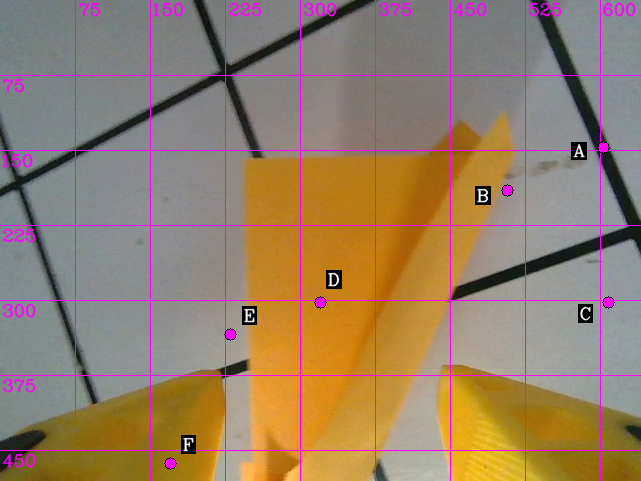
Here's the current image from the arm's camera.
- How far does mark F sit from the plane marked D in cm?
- 7.1 centimetres
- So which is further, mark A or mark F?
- mark A
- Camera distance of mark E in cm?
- 14.3 centimetres
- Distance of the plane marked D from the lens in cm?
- 12.9 centimetres
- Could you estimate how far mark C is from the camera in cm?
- 11.7 centimetres
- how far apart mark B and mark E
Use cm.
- 10.5 centimetres
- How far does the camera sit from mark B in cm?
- 12.2 centimetres
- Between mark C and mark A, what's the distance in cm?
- 4.6 centimetres
